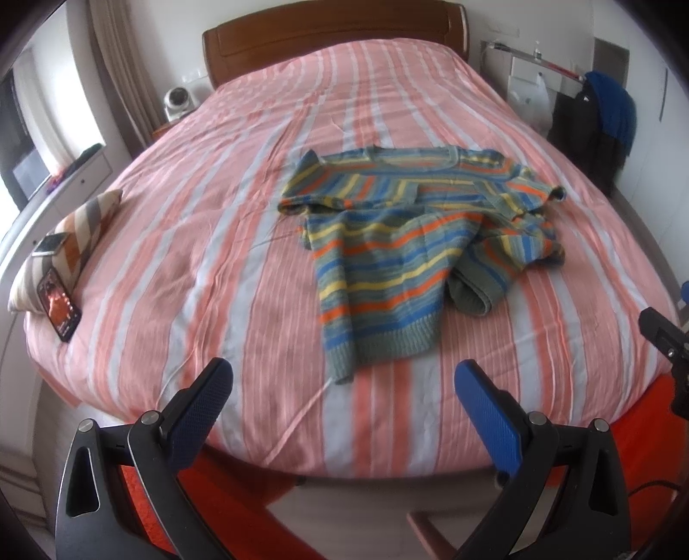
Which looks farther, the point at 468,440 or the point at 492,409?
the point at 468,440

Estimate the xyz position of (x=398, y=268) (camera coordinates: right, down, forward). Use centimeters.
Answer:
(6.0, -1.8, 27.9)

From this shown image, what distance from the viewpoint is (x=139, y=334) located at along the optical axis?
267 mm

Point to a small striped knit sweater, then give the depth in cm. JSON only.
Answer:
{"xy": [400, 241], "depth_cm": 29.3}

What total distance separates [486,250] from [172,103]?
2.327 meters

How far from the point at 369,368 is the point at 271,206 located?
0.283 meters

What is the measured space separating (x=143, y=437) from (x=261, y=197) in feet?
1.343

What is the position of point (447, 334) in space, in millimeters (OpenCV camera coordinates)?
(101, 47, 238)

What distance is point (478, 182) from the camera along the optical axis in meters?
0.380

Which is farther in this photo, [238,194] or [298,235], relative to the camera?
[238,194]

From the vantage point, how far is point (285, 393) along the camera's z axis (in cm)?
23.0

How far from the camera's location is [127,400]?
226 mm

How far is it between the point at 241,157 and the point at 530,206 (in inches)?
22.58

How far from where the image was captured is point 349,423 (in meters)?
0.216

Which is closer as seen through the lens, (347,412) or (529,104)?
(347,412)

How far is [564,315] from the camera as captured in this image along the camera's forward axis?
0.741 feet

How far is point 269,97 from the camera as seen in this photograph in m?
0.911

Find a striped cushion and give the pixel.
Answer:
(67, 248)

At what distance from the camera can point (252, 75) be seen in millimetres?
1272
